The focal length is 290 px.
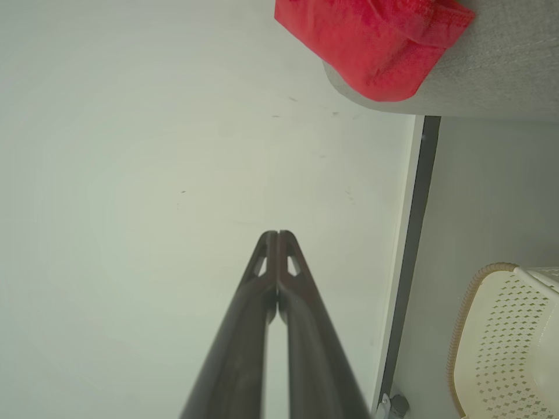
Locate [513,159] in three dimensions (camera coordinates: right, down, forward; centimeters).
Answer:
(40.5, -8.8, 46.5)

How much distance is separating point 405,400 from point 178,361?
72.2 cm

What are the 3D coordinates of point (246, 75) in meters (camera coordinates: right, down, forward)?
(-0.061, -0.254, 0.553)

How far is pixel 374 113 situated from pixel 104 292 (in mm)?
766

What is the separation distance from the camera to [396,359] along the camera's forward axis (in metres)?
0.865

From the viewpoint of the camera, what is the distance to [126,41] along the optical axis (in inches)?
20.32

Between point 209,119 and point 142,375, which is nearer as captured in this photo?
point 209,119

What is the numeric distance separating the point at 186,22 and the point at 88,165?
337 mm

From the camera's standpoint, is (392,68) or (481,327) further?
(481,327)

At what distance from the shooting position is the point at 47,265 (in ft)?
2.141

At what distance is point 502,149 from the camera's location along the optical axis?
0.486 meters

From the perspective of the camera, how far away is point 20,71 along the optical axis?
1.681ft

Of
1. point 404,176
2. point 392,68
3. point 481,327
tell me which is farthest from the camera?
point 404,176

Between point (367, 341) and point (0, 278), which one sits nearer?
point (0, 278)

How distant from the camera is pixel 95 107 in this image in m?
0.549

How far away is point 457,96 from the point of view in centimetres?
23.8

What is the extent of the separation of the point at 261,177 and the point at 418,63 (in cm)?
47.6

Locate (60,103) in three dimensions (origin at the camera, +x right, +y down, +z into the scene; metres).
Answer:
(-0.410, -0.199, 0.539)

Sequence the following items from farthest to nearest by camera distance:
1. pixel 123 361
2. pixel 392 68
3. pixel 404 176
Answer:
pixel 123 361 > pixel 404 176 > pixel 392 68

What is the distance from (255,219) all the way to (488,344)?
50.3 centimetres

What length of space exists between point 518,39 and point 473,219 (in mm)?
507

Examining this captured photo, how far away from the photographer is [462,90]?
222 mm

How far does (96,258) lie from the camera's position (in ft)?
2.170
